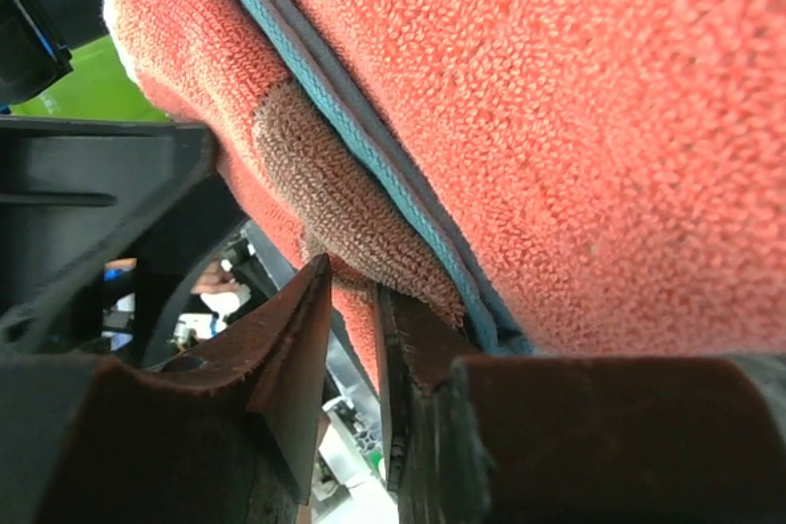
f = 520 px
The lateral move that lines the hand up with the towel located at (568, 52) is 0.032 m to the right.
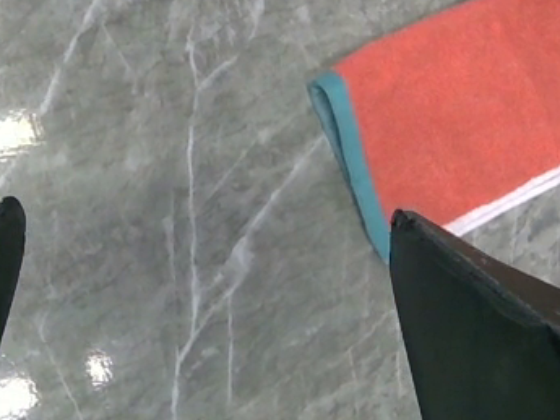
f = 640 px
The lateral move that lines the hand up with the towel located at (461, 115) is 0.144 m to the right.
